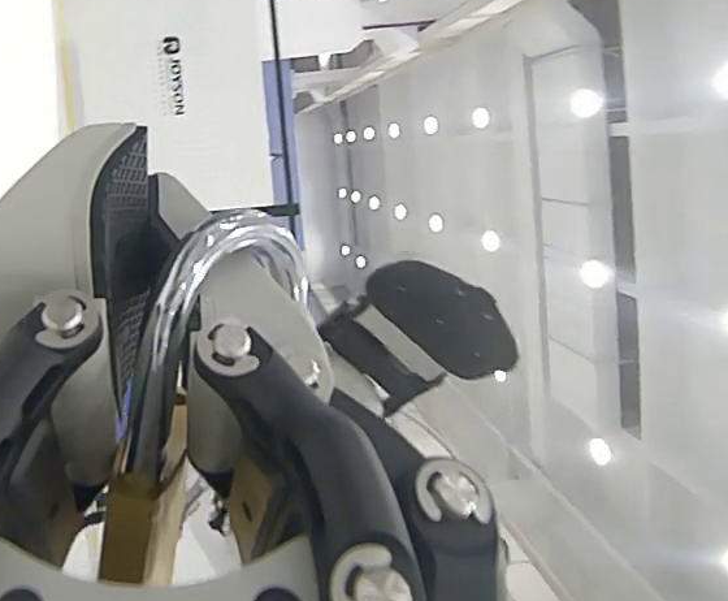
Input: what's the real distance pixel (579, 414) to pixel (228, 164)
[feet] Roughly is fine.
Output: approx. 20 ft
Input: Can you tell how far pixel (706, 548) is from the camera in feet? Roughly is fine.
Output: approx. 23 ft
Input: pixel (228, 164) further from lens than pixel (466, 219)
Output: no
Input: How far is pixel (107, 21) from where the picture was taken in feet? Roughly is fine.
Output: approx. 9 ft
Input: How far is pixel (638, 113) from me, looking through this camera in feet? Roughly is fine.
Output: approx. 23 ft
Input: Estimate, in the real 3D scene, the distance from pixel (638, 113) to pixel (466, 219). [feet] Roughly is fine.
Output: approx. 8 ft
